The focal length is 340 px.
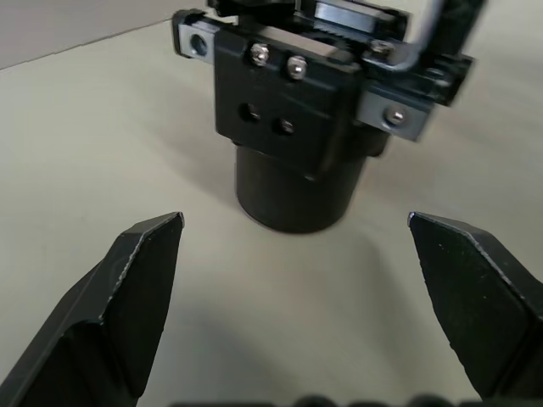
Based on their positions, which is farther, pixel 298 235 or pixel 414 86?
pixel 298 235

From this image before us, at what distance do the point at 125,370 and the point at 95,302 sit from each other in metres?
0.015

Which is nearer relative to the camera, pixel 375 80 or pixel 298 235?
pixel 375 80

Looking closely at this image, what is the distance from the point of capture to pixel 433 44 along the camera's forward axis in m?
0.074

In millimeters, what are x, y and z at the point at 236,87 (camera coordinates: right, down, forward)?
(-8, -28, 84)

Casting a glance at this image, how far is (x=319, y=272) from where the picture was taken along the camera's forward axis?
0.373ft

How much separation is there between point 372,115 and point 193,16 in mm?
54

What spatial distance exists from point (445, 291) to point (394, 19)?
0.230 ft

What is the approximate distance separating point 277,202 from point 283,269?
23 millimetres

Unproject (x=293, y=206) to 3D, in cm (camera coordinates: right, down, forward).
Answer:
(0.8, 0.2, 11.6)

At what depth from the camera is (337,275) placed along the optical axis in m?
0.113

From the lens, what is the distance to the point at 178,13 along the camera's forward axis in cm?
9.2

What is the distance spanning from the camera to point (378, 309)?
103 millimetres

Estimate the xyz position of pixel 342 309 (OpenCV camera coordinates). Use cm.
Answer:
(2.3, 3.4, 10.4)

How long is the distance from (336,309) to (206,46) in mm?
85

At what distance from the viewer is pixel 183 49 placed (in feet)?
0.307

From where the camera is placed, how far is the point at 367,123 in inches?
3.19

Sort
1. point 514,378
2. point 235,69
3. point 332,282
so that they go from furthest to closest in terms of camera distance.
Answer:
point 332,282 → point 235,69 → point 514,378

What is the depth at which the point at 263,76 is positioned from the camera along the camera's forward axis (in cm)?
7.9

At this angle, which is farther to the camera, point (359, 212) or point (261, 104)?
point (359, 212)

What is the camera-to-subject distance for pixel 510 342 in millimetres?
61

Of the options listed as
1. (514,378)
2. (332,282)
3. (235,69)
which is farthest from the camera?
(332,282)

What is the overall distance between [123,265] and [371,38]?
0.080 m
